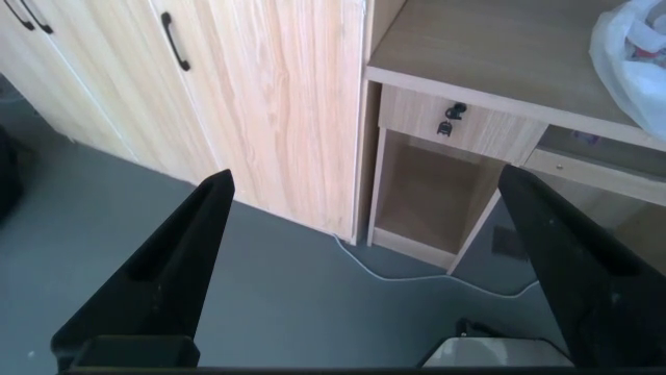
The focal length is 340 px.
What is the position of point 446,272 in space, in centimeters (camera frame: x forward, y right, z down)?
(110.4, 37.2, 24.0)

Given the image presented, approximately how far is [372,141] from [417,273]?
52.4 cm

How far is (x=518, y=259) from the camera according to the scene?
3.784ft

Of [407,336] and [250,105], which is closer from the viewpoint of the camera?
[250,105]

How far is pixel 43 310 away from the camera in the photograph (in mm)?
1059

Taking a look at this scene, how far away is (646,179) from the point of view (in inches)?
23.11

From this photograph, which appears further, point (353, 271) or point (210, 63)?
point (353, 271)

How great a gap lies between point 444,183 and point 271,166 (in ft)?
2.002

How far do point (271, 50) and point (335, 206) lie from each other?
475 mm

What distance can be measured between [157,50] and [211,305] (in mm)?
728

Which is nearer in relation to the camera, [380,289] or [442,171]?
[380,289]

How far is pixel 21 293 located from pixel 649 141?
1642 mm

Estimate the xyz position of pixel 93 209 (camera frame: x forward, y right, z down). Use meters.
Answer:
(1.282, -0.907, 0.042)

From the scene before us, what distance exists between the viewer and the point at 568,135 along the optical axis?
623 mm

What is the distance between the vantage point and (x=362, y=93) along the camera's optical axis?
2.192ft

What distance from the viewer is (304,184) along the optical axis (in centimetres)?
96.1

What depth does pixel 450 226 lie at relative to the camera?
107.9cm

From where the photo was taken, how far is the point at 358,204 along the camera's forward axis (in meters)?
0.958

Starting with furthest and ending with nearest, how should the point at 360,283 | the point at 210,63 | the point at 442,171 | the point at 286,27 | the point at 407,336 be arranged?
the point at 442,171 → the point at 360,283 → the point at 407,336 → the point at 210,63 → the point at 286,27

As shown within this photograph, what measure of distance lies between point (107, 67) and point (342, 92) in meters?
0.656

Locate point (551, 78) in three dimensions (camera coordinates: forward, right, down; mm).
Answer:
(587, 381, -210)

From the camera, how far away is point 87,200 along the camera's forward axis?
1307 millimetres

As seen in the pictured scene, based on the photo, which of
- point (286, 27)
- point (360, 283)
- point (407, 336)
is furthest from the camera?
point (360, 283)
